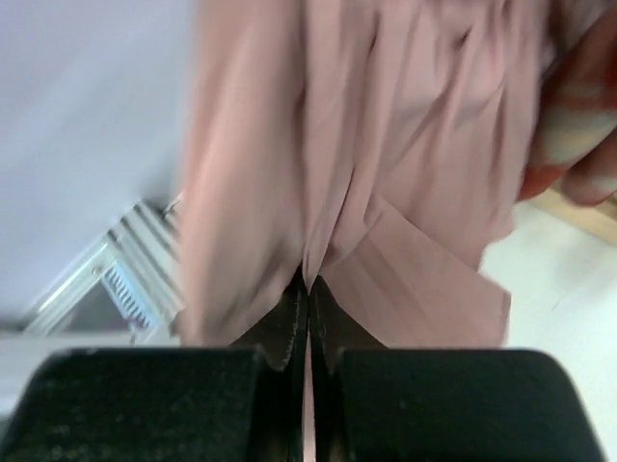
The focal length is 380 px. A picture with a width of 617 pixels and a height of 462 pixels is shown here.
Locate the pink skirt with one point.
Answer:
(386, 163)

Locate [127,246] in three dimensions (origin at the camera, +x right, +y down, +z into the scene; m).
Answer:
(-0.291, 0.019, 0.592)

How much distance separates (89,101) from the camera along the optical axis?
46.0 cm

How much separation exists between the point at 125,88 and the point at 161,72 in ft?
0.168

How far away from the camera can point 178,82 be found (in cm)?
52.7

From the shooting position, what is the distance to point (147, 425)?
3.0cm

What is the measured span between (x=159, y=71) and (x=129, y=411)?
55.4cm

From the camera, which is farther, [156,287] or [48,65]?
[156,287]

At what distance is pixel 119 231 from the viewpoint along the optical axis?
607mm

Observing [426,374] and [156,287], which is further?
[156,287]

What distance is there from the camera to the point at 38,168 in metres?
0.471

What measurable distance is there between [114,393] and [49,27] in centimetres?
49.4

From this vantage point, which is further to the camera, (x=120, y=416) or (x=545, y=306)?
(x=545, y=306)

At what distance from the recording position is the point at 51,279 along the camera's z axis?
0.597 m

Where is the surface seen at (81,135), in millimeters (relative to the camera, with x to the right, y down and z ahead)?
(-298, -129, 482)

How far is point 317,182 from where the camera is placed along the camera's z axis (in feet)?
0.487

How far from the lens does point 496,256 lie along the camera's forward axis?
0.440 meters
